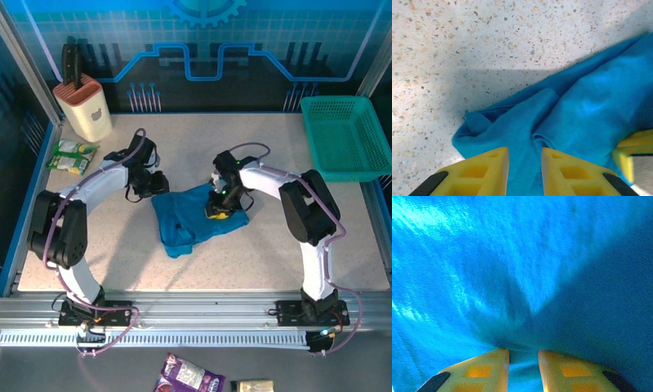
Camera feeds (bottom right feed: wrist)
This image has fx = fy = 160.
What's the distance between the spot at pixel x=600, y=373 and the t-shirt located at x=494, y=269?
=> 59 millimeters
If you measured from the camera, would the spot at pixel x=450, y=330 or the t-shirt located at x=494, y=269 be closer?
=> The t-shirt located at x=494, y=269
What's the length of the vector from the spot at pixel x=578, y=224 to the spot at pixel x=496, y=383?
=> 65 millimeters
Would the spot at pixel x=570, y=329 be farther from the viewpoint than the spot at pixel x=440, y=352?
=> No
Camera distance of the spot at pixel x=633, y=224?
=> 50 millimeters
